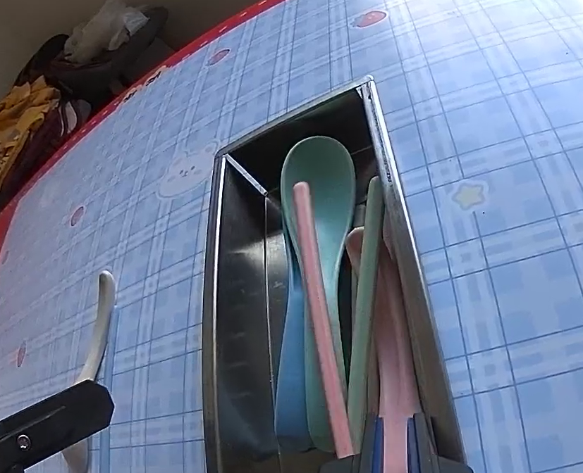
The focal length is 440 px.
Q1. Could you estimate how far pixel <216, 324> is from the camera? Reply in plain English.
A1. From where the picture was taken, pixel <216, 324> is about 7.2 inches away.

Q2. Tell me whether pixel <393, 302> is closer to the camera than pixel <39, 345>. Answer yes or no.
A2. Yes.

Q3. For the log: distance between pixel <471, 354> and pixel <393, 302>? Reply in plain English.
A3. The real-world distance between pixel <471, 354> and pixel <393, 302> is approximately 1.5 inches.

